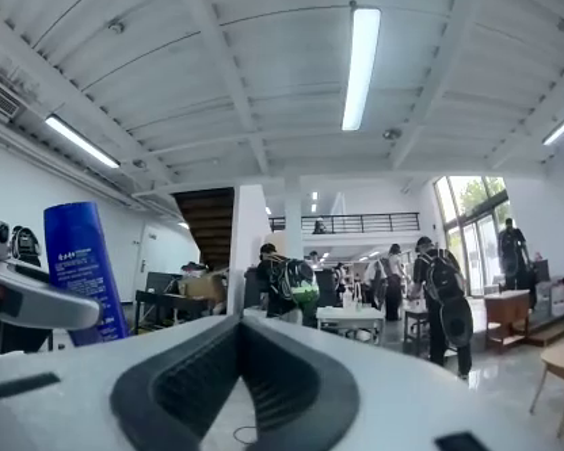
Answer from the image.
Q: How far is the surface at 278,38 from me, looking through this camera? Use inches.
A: 51 in
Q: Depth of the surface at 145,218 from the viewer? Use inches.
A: 171 in
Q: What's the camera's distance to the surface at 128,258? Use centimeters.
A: 386 cm
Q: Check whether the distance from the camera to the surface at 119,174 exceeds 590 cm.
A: no
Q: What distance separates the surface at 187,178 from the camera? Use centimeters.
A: 323 cm
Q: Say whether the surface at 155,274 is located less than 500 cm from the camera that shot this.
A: yes
